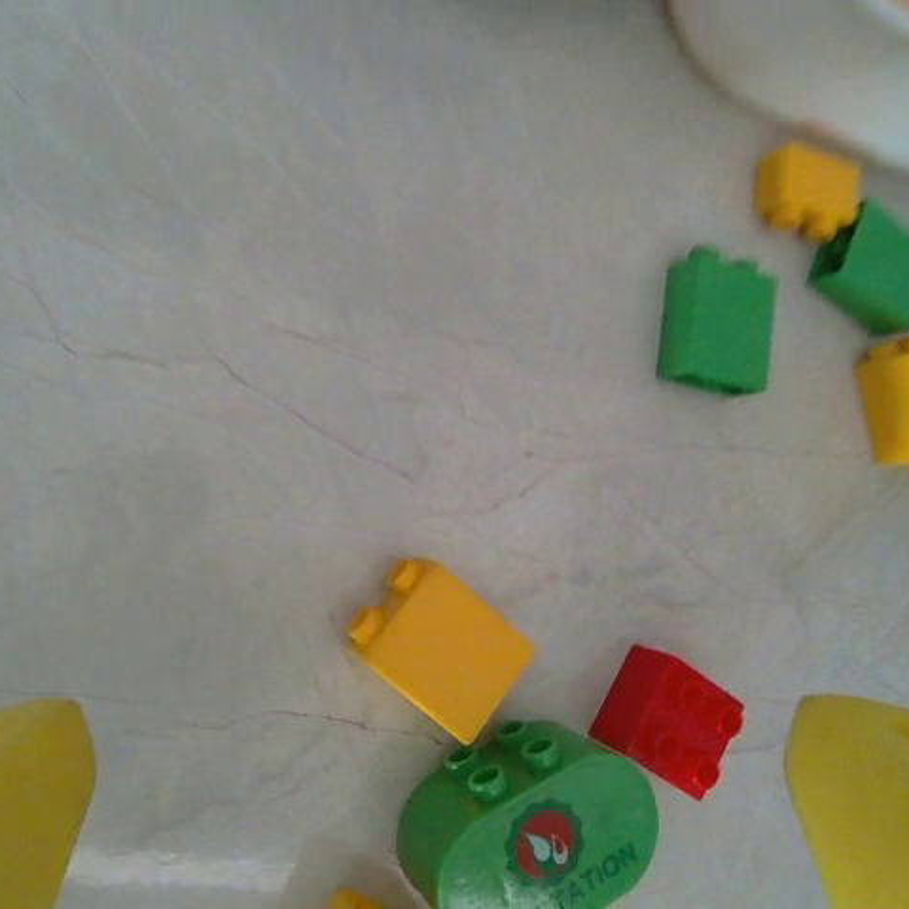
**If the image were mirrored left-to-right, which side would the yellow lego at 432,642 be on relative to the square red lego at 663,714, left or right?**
right

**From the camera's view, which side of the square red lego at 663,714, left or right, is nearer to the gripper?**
left

